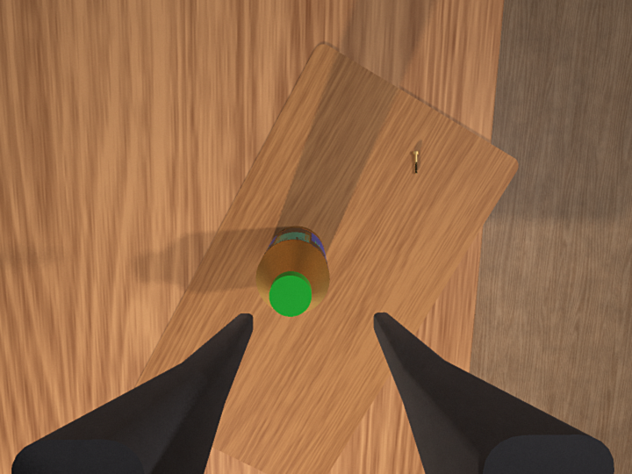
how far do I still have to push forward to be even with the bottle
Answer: Roughly 119 mm
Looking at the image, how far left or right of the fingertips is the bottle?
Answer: Left 14 mm
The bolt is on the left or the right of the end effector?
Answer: Right
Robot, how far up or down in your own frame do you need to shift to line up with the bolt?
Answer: Up 86 mm
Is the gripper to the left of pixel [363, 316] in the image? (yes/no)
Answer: Yes
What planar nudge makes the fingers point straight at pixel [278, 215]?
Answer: Left 37 mm, up 28 mm
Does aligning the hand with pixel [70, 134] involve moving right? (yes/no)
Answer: No
